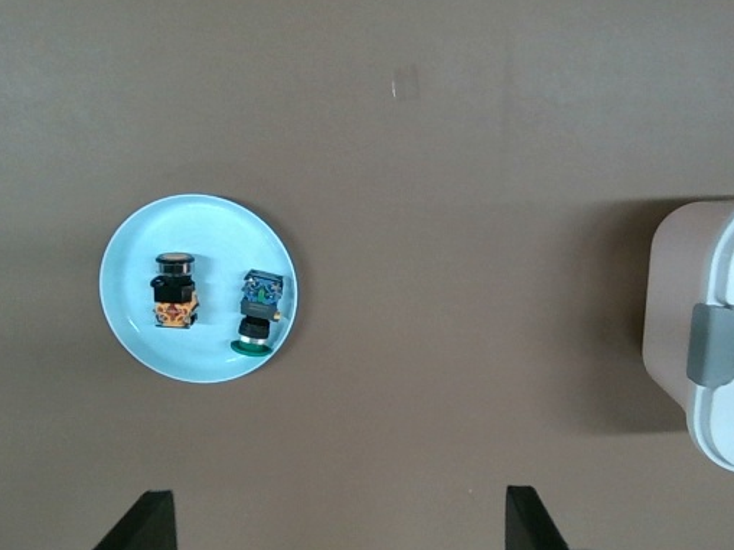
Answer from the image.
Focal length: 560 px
The distance separating the light blue plate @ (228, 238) from the fingertips is 40.8 cm.
